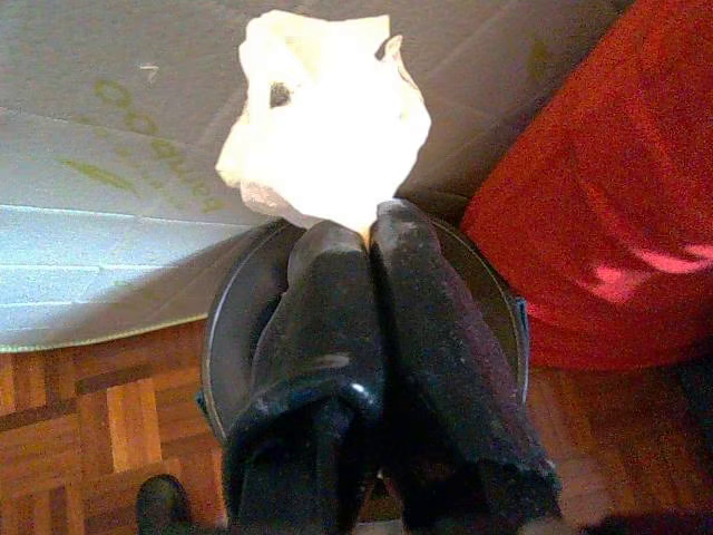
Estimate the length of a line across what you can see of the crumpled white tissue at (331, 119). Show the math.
Real size ≈ 4.2 cm
Edge pixels: (245, 102), (426, 138)
Size in pixels = √((426 - 245)² + (138 - 102)²) = 185 px
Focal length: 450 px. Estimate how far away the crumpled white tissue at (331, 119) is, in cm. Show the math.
Depth = focal length × real size / size in pixels = 450 × 4.2 / 185 = 10.2 cm
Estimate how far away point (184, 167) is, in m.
0.31
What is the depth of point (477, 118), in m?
0.34
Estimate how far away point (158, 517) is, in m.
0.61
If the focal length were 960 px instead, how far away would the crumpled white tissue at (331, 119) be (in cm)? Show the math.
Depth = focal length × real size / size in pixels = 960 × 4.2 / 185 = 21.8 cm
